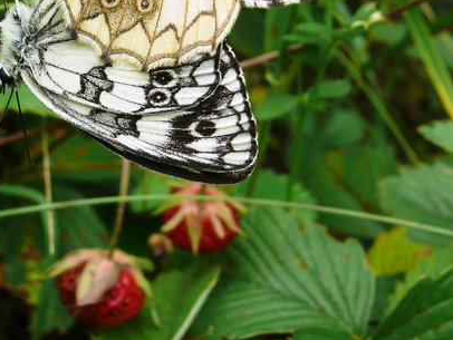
Looking at this photo, what's the depth of the unripe strawberry near (100, 287)? (Unit: cm) Leave out the unit.
12.1
The green leaf near (288, 281) — depth? (Unit: cm) Leave out the unit.
12.8
Of pixel (440, 180) and the lower butterfly near (129, 98), which one is farther from the camera?
pixel (440, 180)
